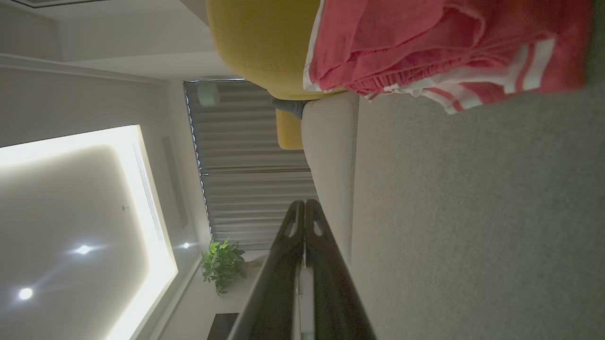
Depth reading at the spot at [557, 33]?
0.3 feet
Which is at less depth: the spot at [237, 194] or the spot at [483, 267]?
the spot at [483, 267]
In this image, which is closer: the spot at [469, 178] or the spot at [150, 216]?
the spot at [469, 178]
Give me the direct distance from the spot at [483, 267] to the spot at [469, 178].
0.2 feet
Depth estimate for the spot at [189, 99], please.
11.9 feet
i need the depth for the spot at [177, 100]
11.8 feet
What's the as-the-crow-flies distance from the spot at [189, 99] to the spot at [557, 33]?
13.8 feet
